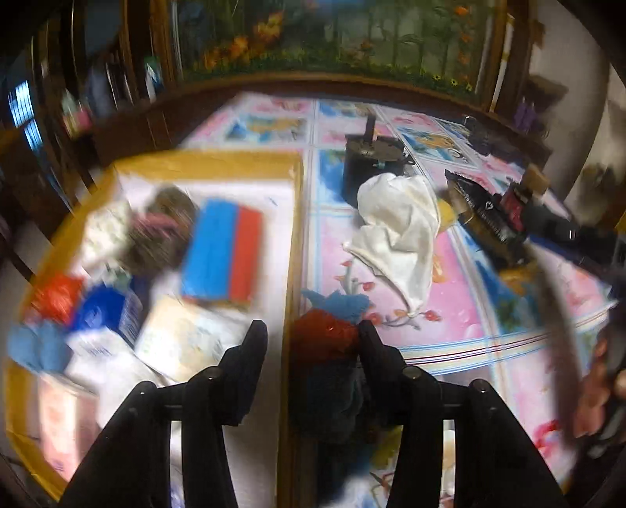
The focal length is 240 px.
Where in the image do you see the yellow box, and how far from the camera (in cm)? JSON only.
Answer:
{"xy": [219, 160], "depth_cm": 21.3}

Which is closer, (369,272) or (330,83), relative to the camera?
(369,272)

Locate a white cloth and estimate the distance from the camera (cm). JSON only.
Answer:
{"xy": [399, 231], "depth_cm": 16.5}

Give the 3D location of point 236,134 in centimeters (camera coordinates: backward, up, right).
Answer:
(-33.8, 21.1, -12.3)

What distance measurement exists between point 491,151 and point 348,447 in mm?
588

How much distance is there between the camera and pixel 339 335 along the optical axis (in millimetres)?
120

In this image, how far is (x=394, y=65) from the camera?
0.901 meters

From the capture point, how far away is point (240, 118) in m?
0.380

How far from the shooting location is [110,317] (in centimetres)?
10.8

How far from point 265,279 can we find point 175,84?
1.440 meters

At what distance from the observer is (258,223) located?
18.1cm

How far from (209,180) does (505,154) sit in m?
0.581

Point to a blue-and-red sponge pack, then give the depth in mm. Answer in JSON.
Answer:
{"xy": [223, 250], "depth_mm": 154}

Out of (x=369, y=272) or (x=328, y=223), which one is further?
(x=328, y=223)

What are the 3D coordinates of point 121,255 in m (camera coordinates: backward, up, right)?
(-0.131, 0.005, -0.135)

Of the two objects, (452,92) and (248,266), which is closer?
(248,266)

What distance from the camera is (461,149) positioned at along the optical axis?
0.370 m

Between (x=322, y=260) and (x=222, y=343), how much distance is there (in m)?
0.100

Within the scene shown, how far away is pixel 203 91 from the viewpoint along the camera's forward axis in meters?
0.939

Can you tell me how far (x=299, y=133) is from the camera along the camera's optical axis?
0.349 m
